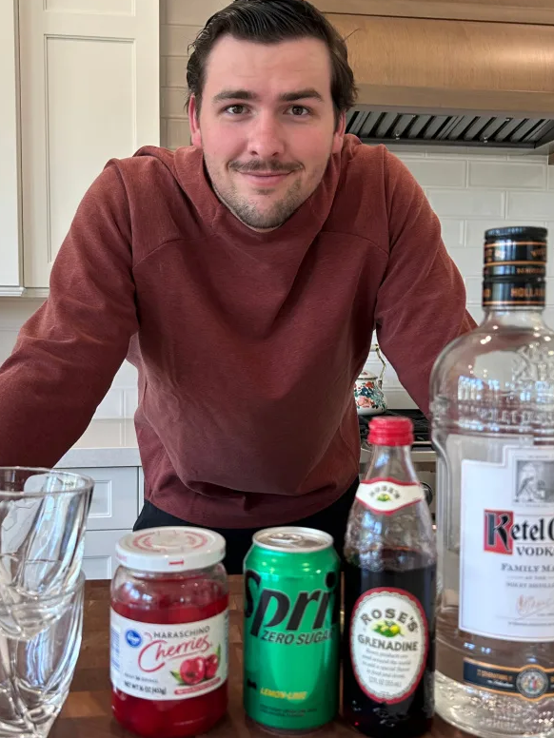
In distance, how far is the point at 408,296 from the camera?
1119mm

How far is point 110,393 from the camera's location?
7.84 feet

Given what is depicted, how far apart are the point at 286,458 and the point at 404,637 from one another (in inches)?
27.5

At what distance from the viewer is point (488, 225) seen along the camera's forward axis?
2508mm

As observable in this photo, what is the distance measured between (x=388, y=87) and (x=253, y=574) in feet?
5.12

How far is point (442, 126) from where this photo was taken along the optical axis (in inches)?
91.7

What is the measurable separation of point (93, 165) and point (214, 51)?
41.9 inches

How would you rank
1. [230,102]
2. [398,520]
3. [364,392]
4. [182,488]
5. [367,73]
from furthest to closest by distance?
1. [364,392]
2. [367,73]
3. [182,488]
4. [230,102]
5. [398,520]

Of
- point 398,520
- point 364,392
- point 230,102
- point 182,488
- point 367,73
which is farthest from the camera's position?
point 364,392

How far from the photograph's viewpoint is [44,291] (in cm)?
208

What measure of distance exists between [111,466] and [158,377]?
0.78 m

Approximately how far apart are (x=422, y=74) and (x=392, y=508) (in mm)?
1562

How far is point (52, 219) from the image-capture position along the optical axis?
81.3 inches

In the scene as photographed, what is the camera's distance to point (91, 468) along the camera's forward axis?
187 centimetres

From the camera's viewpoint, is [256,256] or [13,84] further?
[13,84]

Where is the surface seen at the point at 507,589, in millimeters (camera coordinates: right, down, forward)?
(151, 144, 506)

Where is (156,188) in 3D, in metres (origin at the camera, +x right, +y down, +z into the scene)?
(-0.17, -0.26, 1.10)

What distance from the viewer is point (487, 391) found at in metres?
0.59

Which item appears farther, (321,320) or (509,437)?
(321,320)

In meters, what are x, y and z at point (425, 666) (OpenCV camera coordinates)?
(0.10, 0.20, 0.52)

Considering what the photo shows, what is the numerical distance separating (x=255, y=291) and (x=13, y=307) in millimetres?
1438

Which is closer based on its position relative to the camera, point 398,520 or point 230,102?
point 398,520

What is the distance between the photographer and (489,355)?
591 mm
